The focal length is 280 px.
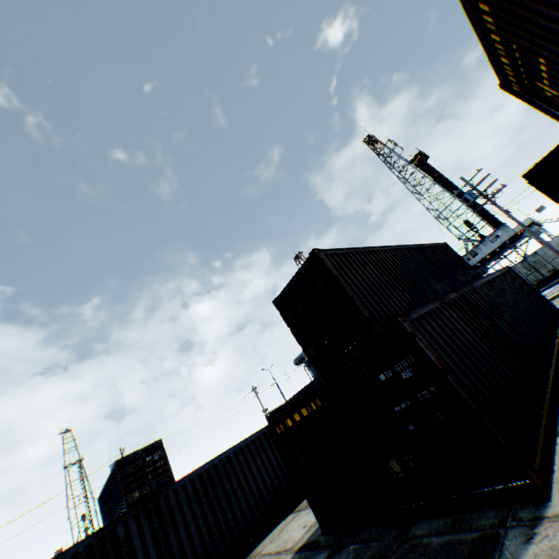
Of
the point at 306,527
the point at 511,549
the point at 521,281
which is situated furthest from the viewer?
the point at 521,281

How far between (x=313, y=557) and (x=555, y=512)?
503 centimetres

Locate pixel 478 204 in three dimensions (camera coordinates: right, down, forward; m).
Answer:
(29.99, -11.27, 42.19)

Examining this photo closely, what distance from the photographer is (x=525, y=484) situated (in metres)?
3.89

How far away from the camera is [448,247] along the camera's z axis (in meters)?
16.1

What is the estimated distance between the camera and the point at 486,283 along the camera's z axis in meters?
9.49

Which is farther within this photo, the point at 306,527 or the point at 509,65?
the point at 306,527

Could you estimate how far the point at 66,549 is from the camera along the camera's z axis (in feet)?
24.1

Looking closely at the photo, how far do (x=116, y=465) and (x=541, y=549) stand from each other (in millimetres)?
19023

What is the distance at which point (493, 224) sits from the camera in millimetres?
39438

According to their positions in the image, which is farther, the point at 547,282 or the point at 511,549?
the point at 547,282

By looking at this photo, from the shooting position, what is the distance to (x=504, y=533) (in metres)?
3.64

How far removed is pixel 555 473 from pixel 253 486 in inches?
372

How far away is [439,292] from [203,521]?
11531 millimetres

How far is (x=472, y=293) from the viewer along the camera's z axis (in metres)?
8.05

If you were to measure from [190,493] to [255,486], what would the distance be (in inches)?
94.4

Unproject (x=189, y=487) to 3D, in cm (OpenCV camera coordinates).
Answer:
(-306, 705, 945)

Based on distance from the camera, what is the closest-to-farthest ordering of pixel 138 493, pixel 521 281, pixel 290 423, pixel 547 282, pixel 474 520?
pixel 474 520 → pixel 290 423 → pixel 521 281 → pixel 138 493 → pixel 547 282

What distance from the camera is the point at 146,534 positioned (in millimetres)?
8242

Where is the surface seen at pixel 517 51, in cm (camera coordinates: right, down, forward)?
(385, -368, 452)

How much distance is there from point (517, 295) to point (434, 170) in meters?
41.0

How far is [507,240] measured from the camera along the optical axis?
35344 mm

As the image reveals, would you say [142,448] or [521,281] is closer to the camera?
[521,281]
